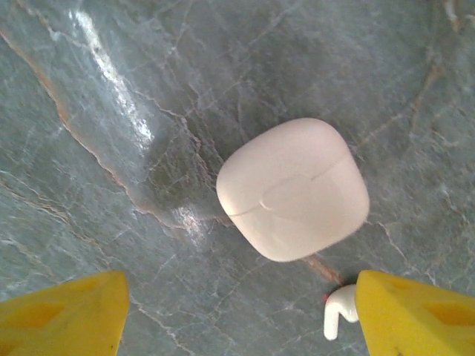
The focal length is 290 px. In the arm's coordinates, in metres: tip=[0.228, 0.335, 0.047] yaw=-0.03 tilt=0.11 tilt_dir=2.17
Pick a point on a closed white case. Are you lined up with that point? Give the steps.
Closed white case: pixel (293, 189)
Going straight down, the gripper lands at: (245, 235)
Gap right in the picture ≈ 0.015 m
Gap up in the picture ≈ 0.030 m
Picture right, in the arm's axes = (cos(yaw), sin(yaw)) = (cos(-0.03), sin(-0.03)) = (1.000, -0.030)
Picture up, in the arm's axes = (-sin(yaw), cos(yaw)) = (0.030, 1.000)
Move = gap right × picture right + gap up × picture up = 0.015 × (1.000, -0.030) + 0.030 × (0.030, 1.000) = (0.016, 0.030) m
Goal = tip + move = (0.228, 0.335) + (0.016, 0.030) = (0.244, 0.365) m
Length of the move = √(0.016² + 0.030²) = 0.034 m
Lined up (within 0.02 m)? 0.034 ≥ 0.02, so no
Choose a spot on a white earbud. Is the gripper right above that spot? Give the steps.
White earbud: pixel (332, 314)
Going straight down, the gripper lands at: (245, 235)
Gap right in the picture ≈ 0.039 m
Gap up in the picture ≈ -0.040 m
Picture right, in the arm's axes = (cos(yaw), sin(yaw)) = (cos(-0.03), sin(-0.03)) = (1.000, -0.030)
Picture up, in the arm's axes = (-sin(yaw), cos(yaw)) = (0.030, 1.000)
Move = gap right × picture right + gap up × picture up = 0.039 × (1.000, -0.030) + (-0.040) × (0.030, 1.000) = (0.038, -0.041) m
Goal = tip + move = (0.228, 0.335) + (0.038, -0.041) = (0.266, 0.294) m
Length of the move = √(0.038² + (-0.041)²) = 0.056 m
Lined up (within 0.02 m)? 0.056 ≥ 0.02, so no
